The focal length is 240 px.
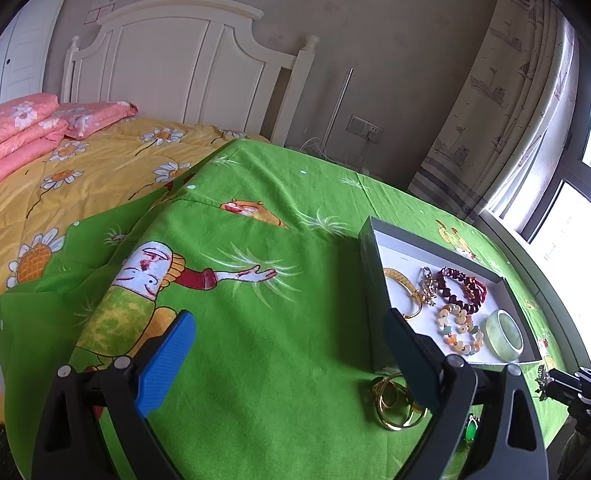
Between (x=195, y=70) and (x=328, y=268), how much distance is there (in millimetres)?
1151

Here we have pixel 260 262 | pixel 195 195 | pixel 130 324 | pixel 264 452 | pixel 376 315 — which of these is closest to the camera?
pixel 264 452

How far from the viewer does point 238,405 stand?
0.346 feet

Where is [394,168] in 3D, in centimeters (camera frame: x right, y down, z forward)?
(53.1, -38.5, 116.1)

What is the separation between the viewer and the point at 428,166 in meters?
0.889

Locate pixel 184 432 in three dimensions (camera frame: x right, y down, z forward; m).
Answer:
(-0.056, 0.098, 0.083)

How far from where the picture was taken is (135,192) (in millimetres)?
468

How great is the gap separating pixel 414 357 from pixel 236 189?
0.850 feet

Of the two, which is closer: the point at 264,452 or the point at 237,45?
the point at 264,452

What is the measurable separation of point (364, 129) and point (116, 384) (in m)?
1.228

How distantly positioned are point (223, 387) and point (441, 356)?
111 millimetres

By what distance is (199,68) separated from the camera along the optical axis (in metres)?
0.843

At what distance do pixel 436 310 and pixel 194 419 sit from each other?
0.781 ft

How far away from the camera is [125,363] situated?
6.0 centimetres

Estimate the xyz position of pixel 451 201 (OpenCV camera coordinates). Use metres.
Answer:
(0.648, -0.166, 0.837)

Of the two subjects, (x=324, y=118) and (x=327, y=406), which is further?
(x=324, y=118)

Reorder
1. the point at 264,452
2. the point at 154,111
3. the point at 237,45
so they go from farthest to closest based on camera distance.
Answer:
1. the point at 154,111
2. the point at 237,45
3. the point at 264,452

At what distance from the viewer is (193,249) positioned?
7.25 inches

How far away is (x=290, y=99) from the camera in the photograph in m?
0.948

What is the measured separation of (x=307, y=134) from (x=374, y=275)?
103.0 cm

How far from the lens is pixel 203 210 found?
0.750 ft

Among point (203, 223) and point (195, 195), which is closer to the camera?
point (203, 223)

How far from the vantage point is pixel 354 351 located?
0.156 m
